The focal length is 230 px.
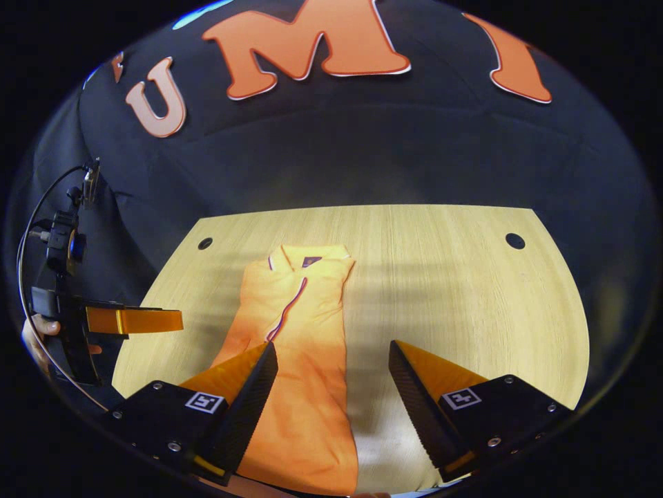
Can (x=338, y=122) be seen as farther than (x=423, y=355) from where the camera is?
Yes

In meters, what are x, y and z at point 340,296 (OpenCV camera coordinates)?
(0.016, 0.095, 0.382)

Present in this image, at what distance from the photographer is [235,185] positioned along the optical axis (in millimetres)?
590

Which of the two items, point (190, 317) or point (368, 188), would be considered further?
point (368, 188)

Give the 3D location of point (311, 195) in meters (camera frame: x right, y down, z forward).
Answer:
(-0.053, -0.167, 0.589)

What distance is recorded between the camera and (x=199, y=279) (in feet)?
1.647

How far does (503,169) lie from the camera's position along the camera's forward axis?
364mm

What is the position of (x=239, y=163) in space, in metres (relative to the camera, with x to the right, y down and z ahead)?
(-0.246, -0.262, 0.519)

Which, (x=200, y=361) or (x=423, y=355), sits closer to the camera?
(x=423, y=355)

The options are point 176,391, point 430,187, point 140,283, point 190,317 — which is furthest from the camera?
point 140,283

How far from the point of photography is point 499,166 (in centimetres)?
36.2

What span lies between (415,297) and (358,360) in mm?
156

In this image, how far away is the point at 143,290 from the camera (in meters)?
0.763

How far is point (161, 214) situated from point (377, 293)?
959 mm

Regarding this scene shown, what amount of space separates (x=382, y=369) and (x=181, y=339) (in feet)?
1.351

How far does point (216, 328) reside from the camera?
1.245 feet

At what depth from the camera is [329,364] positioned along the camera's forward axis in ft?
0.966

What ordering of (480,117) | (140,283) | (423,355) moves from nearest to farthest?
1. (423,355)
2. (480,117)
3. (140,283)

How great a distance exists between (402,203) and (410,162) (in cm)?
14.6

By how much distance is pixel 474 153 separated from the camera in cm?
36.1

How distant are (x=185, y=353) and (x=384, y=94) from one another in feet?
2.282

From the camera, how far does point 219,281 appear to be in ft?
1.570

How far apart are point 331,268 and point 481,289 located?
29.6cm
